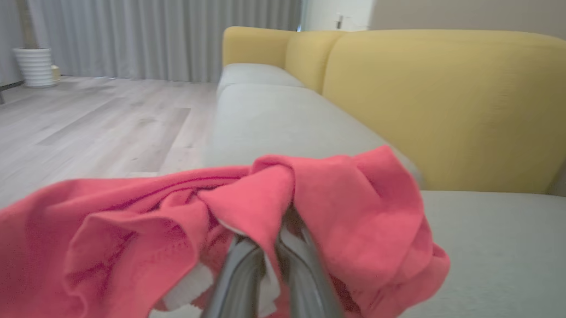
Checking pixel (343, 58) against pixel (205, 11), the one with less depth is pixel (343, 58).
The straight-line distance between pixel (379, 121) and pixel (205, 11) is 3.15 meters.
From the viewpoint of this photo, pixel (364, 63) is 1.16 meters away.
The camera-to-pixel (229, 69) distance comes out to 2.26 meters.
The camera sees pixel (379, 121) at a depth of 1.01 meters.
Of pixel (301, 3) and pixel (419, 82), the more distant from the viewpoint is pixel (301, 3).
